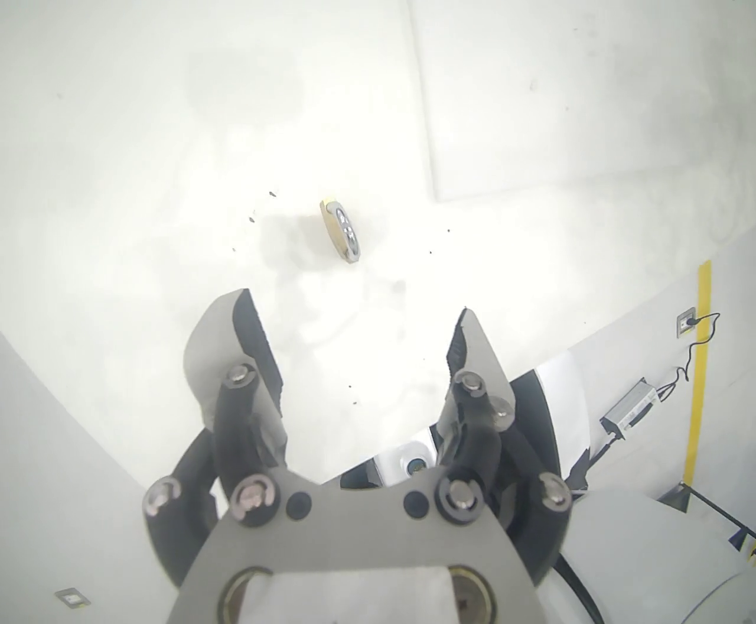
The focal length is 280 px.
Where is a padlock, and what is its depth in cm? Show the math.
Location: (339, 231)
Edge pixels: (327, 199), (353, 262)
Size in the image = √((353 − 327)² + (262 − 199)²) = 68 px
Actual size ≈ 4.4 cm
Depth = focal length × actual size ÷ size in the image = 280 × 4.4 ÷ 68 = 18.1 cm
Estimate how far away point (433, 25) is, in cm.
18.7
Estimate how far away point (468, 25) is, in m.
0.191
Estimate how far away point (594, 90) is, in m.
0.221
